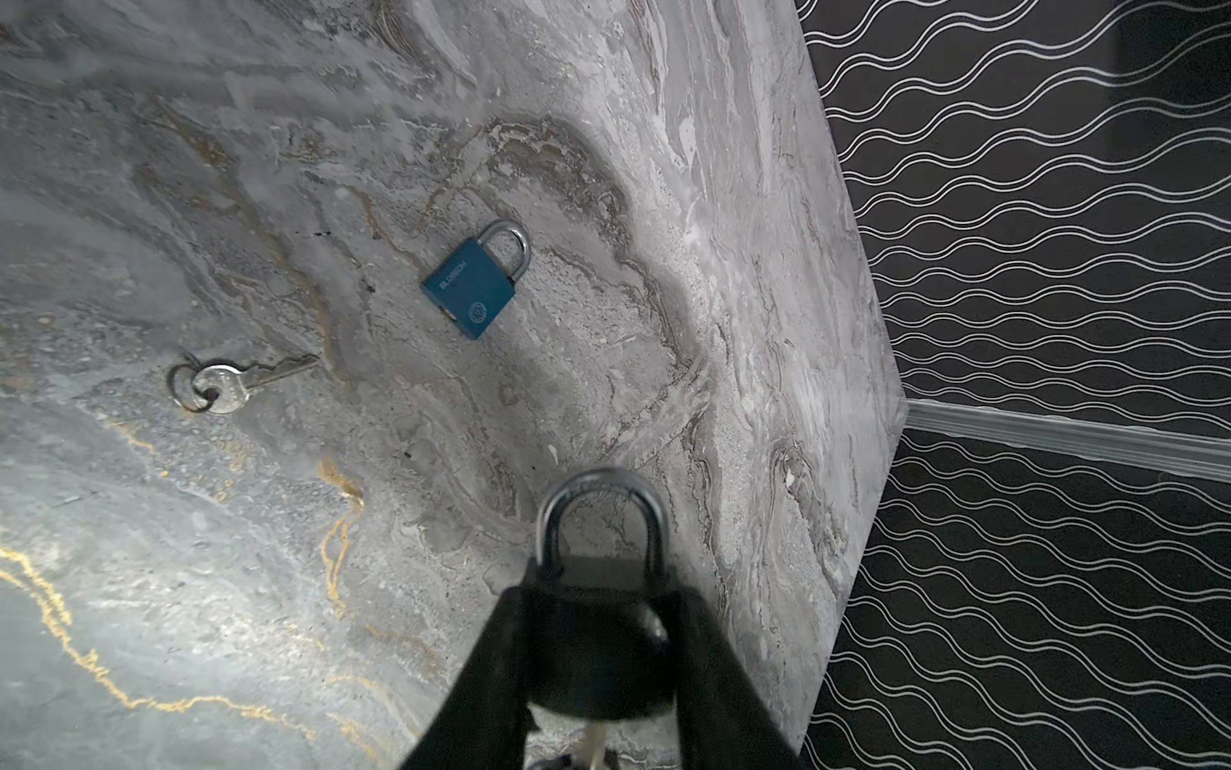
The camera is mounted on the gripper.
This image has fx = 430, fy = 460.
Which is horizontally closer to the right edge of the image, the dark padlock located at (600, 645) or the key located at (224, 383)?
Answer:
The dark padlock
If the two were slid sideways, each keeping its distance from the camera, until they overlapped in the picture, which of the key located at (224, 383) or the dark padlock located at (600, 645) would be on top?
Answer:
The dark padlock
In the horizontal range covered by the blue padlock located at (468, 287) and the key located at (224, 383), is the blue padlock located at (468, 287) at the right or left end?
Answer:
Right
